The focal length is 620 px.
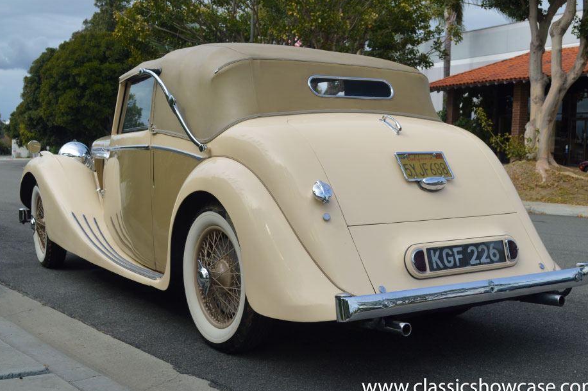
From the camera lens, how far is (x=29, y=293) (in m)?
5.06

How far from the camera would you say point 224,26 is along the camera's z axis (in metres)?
21.5

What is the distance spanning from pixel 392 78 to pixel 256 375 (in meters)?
2.39

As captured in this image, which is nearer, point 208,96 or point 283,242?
point 283,242

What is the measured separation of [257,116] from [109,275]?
2704mm

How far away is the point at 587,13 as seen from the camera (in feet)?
52.5

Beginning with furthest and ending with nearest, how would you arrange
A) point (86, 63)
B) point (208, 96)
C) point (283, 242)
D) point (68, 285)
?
point (86, 63) > point (68, 285) > point (208, 96) > point (283, 242)

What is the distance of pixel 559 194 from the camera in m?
15.4

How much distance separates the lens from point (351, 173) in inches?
135

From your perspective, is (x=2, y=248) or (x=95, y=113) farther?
(x=95, y=113)

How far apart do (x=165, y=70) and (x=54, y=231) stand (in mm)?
1922

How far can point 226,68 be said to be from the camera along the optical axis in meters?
4.04

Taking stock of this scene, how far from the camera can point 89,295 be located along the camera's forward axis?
5.01 metres

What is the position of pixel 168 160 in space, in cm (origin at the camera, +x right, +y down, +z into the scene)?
(-85, -23, 420)

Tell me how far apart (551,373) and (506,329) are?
2.67 ft

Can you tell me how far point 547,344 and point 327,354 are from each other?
1.37 m

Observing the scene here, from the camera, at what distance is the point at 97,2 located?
50.5 m

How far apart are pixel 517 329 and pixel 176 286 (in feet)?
7.42

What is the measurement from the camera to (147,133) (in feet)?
14.9

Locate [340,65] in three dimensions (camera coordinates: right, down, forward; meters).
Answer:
(0.33, -0.91, 4.35)

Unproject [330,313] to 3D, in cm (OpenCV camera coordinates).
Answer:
(17, 55, 290)

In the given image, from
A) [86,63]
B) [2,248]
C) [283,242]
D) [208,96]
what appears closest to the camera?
[283,242]

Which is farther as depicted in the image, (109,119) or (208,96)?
(109,119)
